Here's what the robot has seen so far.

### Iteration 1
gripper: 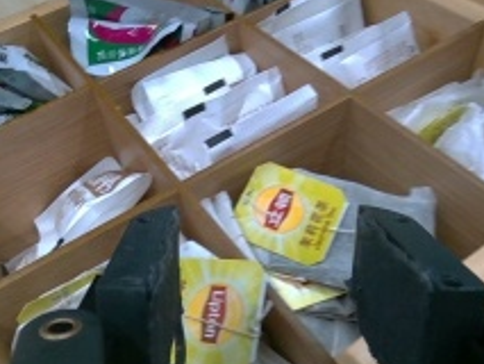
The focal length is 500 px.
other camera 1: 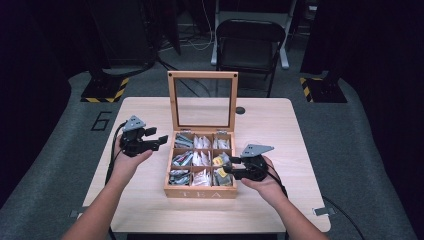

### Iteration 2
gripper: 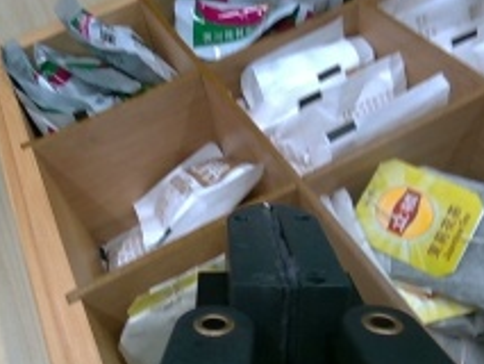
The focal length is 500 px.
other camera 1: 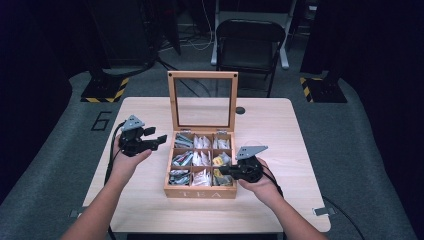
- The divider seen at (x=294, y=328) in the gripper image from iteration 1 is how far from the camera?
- As far as I can tell, the divider seen at (x=294, y=328) in the gripper image from iteration 1 is 120mm from the camera.
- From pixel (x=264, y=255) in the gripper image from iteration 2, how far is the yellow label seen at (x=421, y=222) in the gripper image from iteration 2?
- Going straight from pixel (x=264, y=255) in the gripper image from iteration 2 to the yellow label seen at (x=421, y=222) in the gripper image from iteration 2 covers 74mm.
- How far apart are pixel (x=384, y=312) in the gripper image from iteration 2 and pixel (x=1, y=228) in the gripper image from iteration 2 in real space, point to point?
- Taking depth into account, pixel (x=384, y=312) in the gripper image from iteration 2 and pixel (x=1, y=228) in the gripper image from iteration 2 are 231mm apart.
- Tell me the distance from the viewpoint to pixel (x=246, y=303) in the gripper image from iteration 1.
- The distance from the camera to pixel (x=246, y=303) in the gripper image from iteration 1 is 119mm.
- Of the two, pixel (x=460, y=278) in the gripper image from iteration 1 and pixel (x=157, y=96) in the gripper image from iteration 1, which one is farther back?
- Looking at pixel (x=460, y=278) in the gripper image from iteration 1 and pixel (x=157, y=96) in the gripper image from iteration 1, the one further back is pixel (x=157, y=96) in the gripper image from iteration 1.
